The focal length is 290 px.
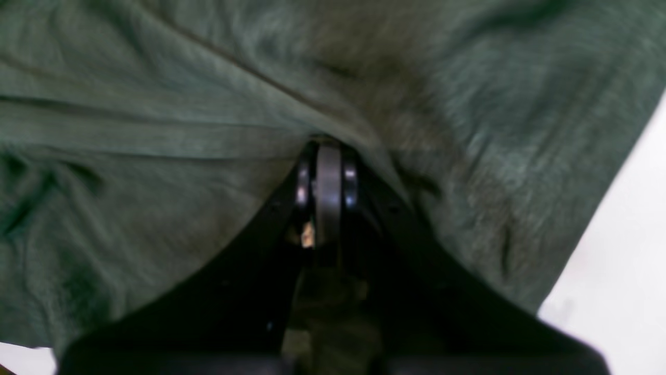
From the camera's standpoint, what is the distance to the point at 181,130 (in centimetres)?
11.0

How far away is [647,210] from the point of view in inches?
3.61

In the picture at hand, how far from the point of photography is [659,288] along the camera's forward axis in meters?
0.10

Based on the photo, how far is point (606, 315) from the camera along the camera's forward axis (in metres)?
0.10

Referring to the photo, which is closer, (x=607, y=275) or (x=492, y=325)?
(x=492, y=325)

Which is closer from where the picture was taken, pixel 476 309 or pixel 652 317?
pixel 476 309

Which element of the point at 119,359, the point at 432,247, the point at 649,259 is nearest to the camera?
the point at 119,359

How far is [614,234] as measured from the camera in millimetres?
96

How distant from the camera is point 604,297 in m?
0.10

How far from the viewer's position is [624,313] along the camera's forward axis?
0.10m

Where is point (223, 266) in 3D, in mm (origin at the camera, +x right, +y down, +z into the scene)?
(-23, 17, 61)

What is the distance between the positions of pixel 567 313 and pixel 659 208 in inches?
1.85

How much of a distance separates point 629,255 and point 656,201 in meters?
0.02

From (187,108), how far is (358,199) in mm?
74

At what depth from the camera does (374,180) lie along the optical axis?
0.09m

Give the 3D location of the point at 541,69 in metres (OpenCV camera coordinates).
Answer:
(0.066, -0.038, 0.090)

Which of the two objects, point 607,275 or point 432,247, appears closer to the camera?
point 432,247

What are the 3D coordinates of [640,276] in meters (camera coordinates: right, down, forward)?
(0.109, 0.031, 0.100)

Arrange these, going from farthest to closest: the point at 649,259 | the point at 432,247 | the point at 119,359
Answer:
1. the point at 649,259
2. the point at 432,247
3. the point at 119,359

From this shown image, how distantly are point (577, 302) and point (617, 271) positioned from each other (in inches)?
0.68

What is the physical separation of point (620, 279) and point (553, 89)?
0.239ft

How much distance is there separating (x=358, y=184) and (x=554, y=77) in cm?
7.2

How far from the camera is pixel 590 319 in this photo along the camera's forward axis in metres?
0.11
